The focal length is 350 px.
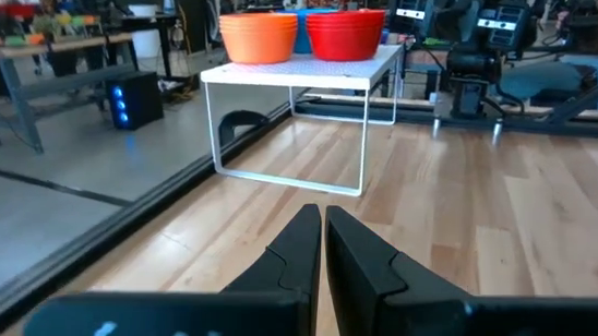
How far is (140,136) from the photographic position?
9.550ft

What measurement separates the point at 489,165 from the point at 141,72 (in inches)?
125.48

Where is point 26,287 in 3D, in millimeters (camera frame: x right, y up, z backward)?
(-242, -106, -310)

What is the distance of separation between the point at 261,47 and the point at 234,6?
3667 mm

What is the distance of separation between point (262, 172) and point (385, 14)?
0.954 ft

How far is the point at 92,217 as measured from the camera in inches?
74.57

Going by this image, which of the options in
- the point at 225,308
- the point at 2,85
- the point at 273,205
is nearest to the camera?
the point at 225,308

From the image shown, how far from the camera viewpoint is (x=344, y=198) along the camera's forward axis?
45.3cm

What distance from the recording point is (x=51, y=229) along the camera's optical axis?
1.80m

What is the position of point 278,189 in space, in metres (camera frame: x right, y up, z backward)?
(-0.027, -0.029, -0.477)

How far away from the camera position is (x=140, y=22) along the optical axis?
10.957 ft

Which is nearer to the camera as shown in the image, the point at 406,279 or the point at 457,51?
the point at 406,279

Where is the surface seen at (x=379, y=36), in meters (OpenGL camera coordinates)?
(0.115, 0.189, -0.506)

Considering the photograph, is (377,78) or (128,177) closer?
(377,78)

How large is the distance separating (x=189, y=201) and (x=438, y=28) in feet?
1.31

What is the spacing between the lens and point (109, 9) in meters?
3.10

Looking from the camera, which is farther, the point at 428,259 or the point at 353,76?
the point at 353,76

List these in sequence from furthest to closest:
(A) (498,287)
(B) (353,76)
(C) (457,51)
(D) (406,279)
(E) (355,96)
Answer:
(E) (355,96) > (C) (457,51) > (B) (353,76) > (A) (498,287) > (D) (406,279)

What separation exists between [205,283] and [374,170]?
29.3 cm

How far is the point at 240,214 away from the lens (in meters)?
0.43

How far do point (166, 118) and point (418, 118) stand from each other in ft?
9.83

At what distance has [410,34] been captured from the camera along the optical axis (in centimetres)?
53.8

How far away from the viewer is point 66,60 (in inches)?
111.13
